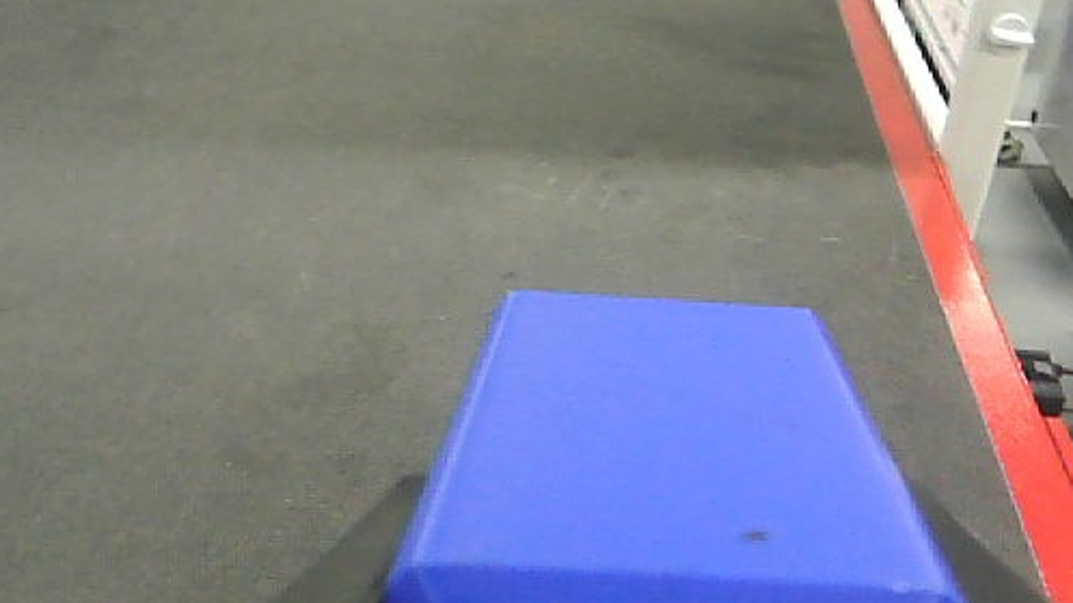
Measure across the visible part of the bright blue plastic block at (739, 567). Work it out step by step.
Physical size ≈ 4.6 cm
Endpoints: (394, 567), (948, 567)
Size in the image = 948 - 394 = 554 px
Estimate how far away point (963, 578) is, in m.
0.098
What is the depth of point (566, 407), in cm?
11.1
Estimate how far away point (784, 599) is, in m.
0.086
